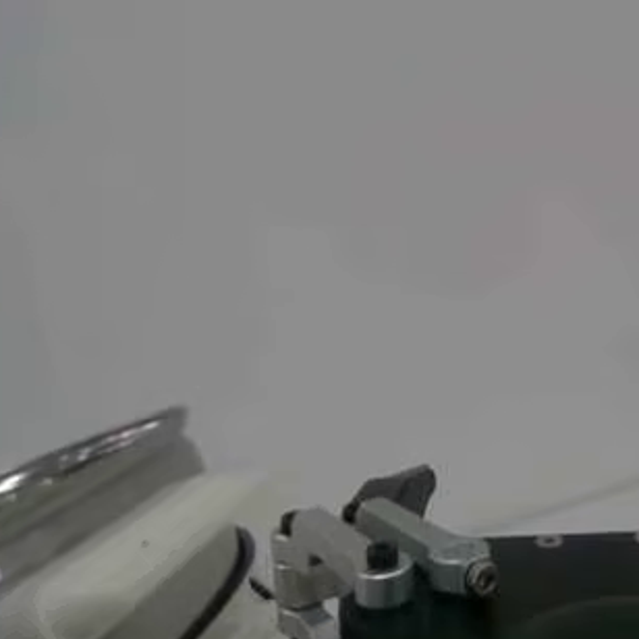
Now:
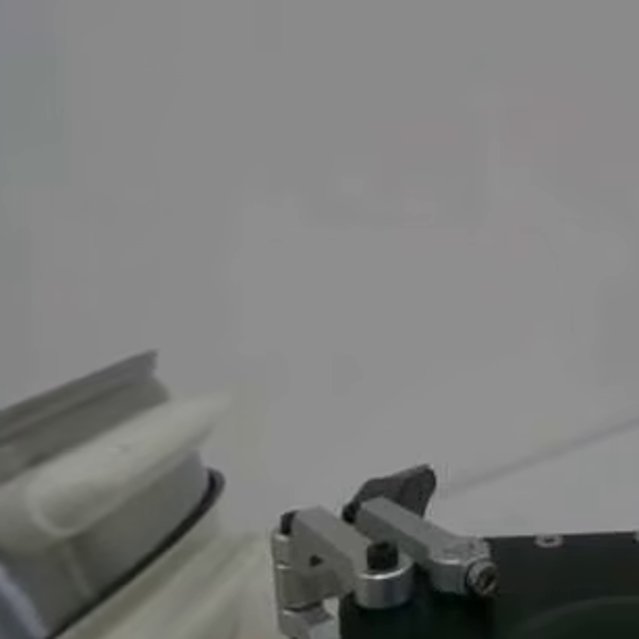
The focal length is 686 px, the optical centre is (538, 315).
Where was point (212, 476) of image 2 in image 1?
[242, 540]
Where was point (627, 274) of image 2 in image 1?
out of view
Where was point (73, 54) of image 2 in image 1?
[121, 87]
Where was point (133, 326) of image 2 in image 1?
[175, 358]
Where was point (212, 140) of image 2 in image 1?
[256, 172]
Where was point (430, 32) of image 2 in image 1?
[477, 64]
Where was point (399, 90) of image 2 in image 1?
[444, 123]
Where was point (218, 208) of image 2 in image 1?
[261, 241]
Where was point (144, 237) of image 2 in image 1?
[187, 269]
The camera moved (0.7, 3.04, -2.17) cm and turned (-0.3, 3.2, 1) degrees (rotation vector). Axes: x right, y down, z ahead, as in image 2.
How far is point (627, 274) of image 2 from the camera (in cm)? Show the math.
Same point in image 1: out of view, so can't triangulate
Estimated depth ≈ 56.9 cm
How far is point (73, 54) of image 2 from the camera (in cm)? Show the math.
Same point in image 1: (121, 87)
Lens distortion: too large to triangulate
Estimated depth ≈ 56.3 cm
